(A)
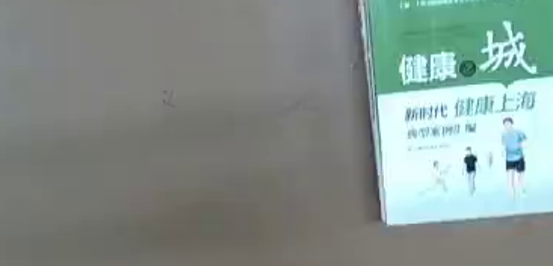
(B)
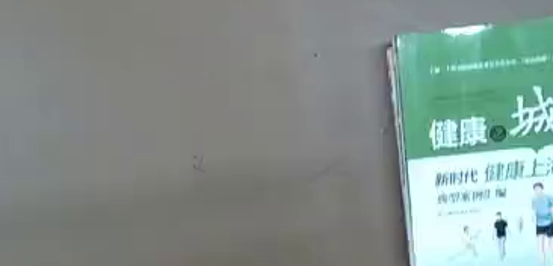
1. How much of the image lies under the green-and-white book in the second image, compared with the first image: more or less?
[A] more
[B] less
[B]
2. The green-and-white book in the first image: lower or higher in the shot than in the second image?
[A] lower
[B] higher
[B]
